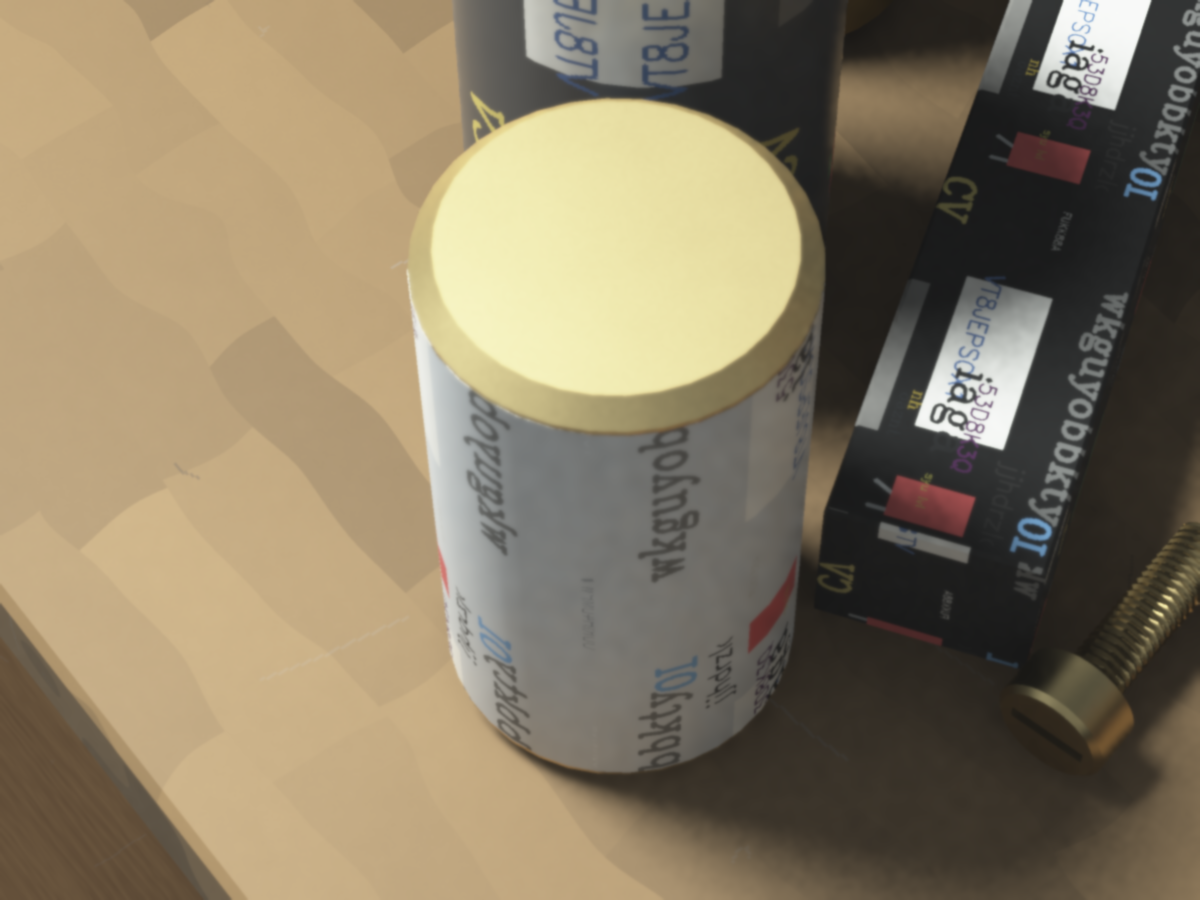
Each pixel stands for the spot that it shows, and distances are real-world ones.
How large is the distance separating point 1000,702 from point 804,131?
112mm

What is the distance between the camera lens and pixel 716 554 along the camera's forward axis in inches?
18.63

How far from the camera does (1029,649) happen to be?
538mm

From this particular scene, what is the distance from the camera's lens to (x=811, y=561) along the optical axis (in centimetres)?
56.0

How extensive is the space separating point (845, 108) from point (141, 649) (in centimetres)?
19.5

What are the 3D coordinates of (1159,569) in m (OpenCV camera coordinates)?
(0.105, 0.023, 0.540)

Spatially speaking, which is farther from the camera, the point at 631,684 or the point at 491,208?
the point at 631,684

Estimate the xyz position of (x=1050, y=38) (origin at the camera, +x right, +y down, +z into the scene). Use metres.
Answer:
(0.092, -0.084, 0.585)

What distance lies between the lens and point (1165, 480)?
56.9 cm

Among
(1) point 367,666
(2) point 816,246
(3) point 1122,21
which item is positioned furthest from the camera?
(3) point 1122,21

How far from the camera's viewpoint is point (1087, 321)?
546mm

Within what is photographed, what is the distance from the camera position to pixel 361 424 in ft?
1.899

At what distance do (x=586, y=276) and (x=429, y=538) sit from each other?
12.9 centimetres

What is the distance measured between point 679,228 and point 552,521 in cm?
5.1

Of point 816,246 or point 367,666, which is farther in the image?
point 367,666

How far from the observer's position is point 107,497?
1.870 ft

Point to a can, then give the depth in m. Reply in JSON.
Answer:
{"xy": [618, 425], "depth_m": 0.435}

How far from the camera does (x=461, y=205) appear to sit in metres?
0.454
